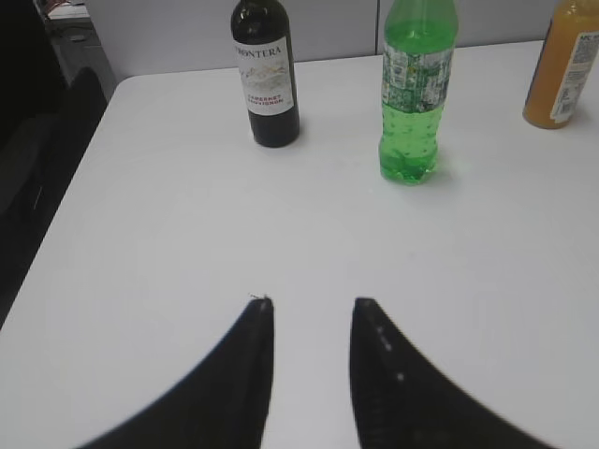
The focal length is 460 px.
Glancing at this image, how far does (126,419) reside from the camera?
1.128 ft

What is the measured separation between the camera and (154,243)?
461mm

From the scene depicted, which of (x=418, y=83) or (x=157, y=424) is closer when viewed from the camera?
(x=157, y=424)

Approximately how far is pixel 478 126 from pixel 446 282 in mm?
240

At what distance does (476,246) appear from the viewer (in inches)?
17.18

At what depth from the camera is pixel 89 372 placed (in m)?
0.372

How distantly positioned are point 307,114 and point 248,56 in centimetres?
15.1

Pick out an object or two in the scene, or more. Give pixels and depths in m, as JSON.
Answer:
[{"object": "sprite", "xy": [414, 94], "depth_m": 0.405}, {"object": "orange juice bottle", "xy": [563, 65], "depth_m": 0.483}, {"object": "dark bottle", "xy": [267, 76], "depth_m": 0.479}]

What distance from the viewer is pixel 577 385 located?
13.46 inches

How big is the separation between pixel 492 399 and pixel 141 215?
0.369 meters

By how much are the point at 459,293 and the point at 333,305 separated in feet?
0.360

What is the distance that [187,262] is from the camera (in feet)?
1.453

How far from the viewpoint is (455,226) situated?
0.454m

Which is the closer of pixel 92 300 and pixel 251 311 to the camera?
pixel 251 311

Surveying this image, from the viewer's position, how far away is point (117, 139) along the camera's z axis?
1.914 ft

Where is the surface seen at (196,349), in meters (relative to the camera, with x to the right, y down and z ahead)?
(-0.088, 0.114, 0.380)

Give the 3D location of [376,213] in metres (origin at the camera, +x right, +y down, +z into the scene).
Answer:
(0.076, 0.003, 0.472)

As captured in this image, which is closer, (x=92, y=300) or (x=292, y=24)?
(x=92, y=300)
